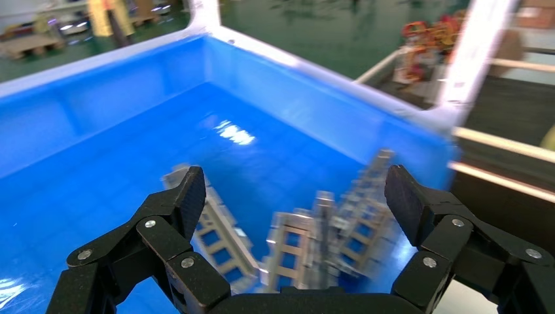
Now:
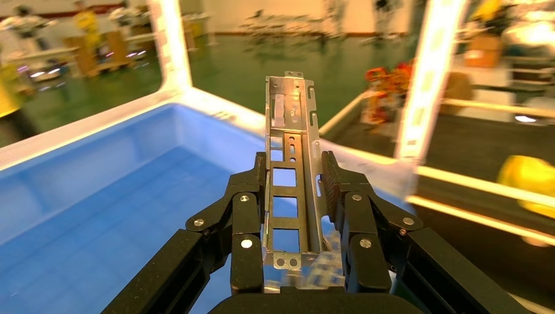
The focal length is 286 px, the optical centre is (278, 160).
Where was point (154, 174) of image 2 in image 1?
[182, 106]
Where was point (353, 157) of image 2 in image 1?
[390, 102]
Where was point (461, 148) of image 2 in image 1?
[502, 112]
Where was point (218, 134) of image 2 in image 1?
[249, 67]
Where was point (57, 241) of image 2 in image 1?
[91, 160]
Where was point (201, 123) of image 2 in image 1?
[231, 56]
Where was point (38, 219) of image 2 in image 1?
[73, 140]
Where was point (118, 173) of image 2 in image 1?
[148, 103]
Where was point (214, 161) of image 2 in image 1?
[244, 98]
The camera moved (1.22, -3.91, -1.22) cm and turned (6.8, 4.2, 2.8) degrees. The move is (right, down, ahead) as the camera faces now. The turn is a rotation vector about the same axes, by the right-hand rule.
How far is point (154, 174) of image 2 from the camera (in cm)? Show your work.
Same point in image 1: (182, 106)
Lens distortion: small
Without the rotation = (182, 106) rotated by (-6.8, -4.2, -2.8) degrees = (158, 145)
Disparity in y = 145 − 174 = -29 px
Pixels from centre = 145 − 160 = -15 px
Depth = (focal length × move down − pixels from centre × move ahead) ÷ disparity = (286 × (-3.91) − (-15) × (-1.22)) ÷ (-29) = (-1118.26 − 18.3) ÷ (-29) = -1136.56 ÷ (-29) = 39.2 cm
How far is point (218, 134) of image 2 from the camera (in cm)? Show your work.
Same point in image 1: (249, 67)
Lens distortion: small
Without the rotation = (249, 67) rotated by (-6.8, -4.2, -2.8) degrees = (225, 105)
Disparity in y = 105 − 134 = -29 px
Pixels from centre = 105 − 160 = -55 px
Depth = (focal length × move down − pixels from centre × move ahead) ÷ disparity = (286 × (-3.91) − (-55) × (-1.22)) ÷ (-29) = (-1118.26 − 67.1) ÷ (-29) = -1185.36 ÷ (-29) = 40.9 cm
